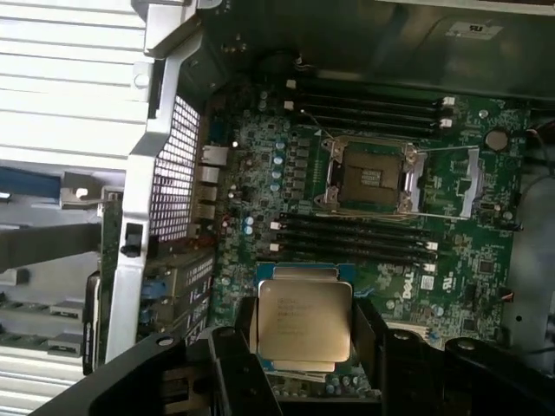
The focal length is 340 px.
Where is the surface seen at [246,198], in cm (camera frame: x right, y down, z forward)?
(-3.0, -1.4, 34.4)

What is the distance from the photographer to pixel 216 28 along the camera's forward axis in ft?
0.737

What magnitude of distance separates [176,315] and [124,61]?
28.7cm

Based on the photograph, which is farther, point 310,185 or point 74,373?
point 74,373

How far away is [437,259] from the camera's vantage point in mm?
333

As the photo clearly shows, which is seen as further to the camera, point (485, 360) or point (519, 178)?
point (519, 178)

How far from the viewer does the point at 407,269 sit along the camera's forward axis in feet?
1.108

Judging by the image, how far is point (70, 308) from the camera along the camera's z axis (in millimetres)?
352

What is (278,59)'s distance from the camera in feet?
1.025

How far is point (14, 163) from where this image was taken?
15.21 inches

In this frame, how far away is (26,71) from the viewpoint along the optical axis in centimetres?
38.3

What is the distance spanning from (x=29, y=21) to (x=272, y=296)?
1.457ft

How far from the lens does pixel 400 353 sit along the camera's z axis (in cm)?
9.2

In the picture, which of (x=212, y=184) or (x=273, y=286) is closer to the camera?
(x=273, y=286)

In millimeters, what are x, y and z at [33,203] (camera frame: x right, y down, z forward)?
(-270, -10, 374)

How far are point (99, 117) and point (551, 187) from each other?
0.477m

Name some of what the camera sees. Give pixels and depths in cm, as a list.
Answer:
- cpu (303, 321): 14.0 cm

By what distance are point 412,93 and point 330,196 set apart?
5.12 inches
